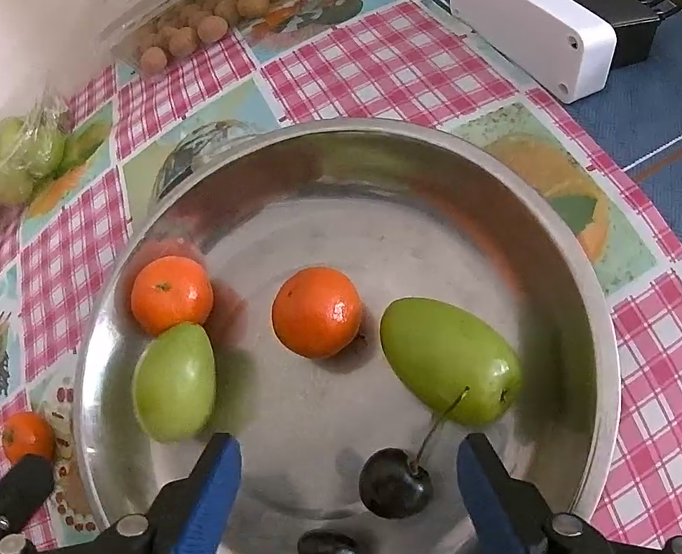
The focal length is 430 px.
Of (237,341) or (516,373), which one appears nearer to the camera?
(516,373)

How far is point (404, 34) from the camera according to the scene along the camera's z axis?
25.2cm

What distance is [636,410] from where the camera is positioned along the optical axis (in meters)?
0.134

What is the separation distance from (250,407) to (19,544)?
13.2cm

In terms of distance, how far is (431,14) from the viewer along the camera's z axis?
0.834 feet

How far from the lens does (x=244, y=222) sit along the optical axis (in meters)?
0.215

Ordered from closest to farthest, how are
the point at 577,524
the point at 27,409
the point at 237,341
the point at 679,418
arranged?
the point at 577,524
the point at 679,418
the point at 237,341
the point at 27,409

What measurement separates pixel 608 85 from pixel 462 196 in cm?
13.4

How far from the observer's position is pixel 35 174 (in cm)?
30.3

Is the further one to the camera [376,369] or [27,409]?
[27,409]

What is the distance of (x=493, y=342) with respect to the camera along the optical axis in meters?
0.134

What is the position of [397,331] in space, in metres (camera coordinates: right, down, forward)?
(0.020, 0.019, 0.149)

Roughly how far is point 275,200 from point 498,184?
0.355 ft

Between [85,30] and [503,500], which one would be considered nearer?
[503,500]

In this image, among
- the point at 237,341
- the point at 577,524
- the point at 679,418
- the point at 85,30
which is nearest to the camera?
the point at 577,524

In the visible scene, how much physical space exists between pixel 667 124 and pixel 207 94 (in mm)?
296

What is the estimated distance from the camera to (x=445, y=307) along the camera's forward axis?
0.147 meters

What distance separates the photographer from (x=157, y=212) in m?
0.202

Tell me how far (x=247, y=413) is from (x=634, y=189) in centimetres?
21.2

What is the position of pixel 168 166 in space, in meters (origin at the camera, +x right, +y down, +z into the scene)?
(-0.113, -0.075, 0.263)

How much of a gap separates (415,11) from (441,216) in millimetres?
179

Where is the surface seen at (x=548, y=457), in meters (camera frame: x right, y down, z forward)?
(0.074, 0.062, 0.130)

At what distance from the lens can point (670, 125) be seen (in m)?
0.178
